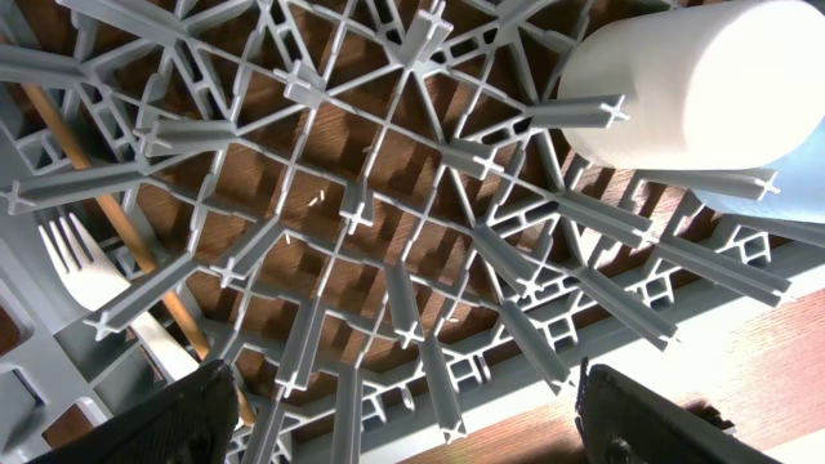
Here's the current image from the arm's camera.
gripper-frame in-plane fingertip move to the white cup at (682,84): right: 9.4 centimetres / up: 5.8 centimetres
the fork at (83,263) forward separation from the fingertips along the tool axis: 9.8 centimetres
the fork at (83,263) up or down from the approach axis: down
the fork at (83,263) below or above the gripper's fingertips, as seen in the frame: above
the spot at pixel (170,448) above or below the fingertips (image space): below
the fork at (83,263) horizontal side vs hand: left
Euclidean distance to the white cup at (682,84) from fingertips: 13.7 centimetres
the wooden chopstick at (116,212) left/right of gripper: left
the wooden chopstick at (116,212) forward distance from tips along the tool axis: 12.6 centimetres
